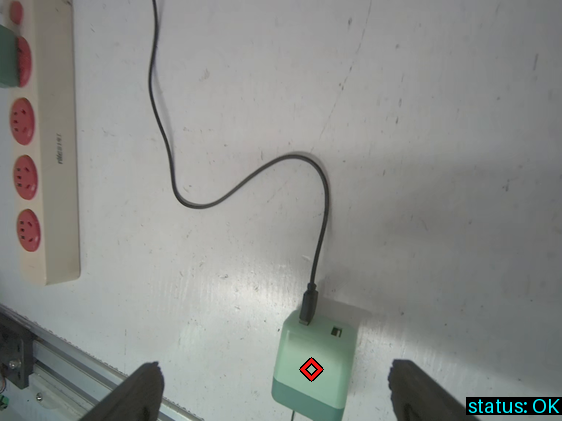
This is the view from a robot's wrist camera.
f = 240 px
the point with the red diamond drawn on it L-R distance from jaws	Right: 0.022 m.
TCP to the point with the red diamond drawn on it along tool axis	0.021 m.
